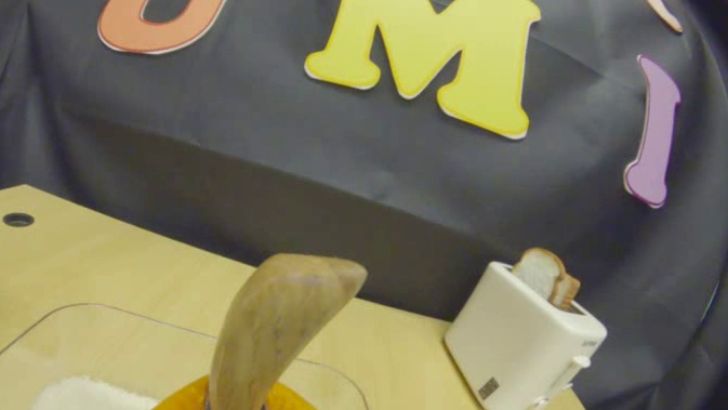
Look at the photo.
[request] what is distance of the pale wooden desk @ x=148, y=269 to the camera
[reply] around 39.5 centimetres
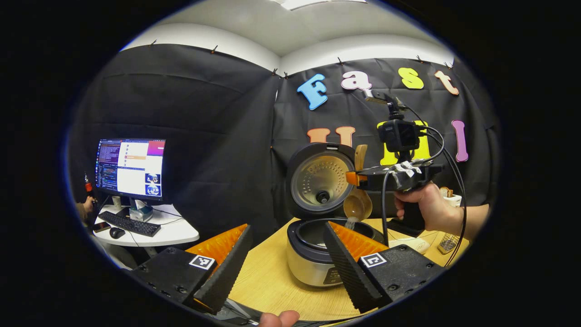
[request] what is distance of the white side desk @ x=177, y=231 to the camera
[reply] around 35.7 centimetres
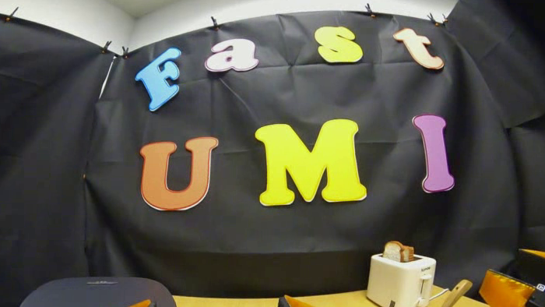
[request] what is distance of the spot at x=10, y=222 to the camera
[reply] around 45.2 centimetres
